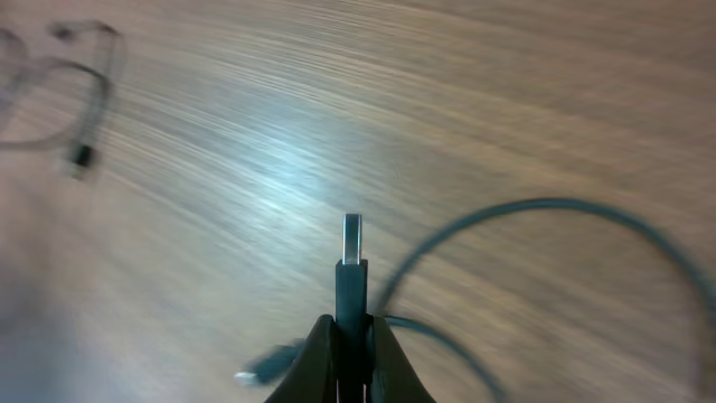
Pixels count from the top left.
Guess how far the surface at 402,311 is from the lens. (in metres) Approx. 0.177m.
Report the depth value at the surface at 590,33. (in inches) Approx. 7.2in.
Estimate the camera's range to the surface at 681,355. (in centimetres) Approx. 13.8cm.
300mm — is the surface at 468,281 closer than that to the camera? Yes.
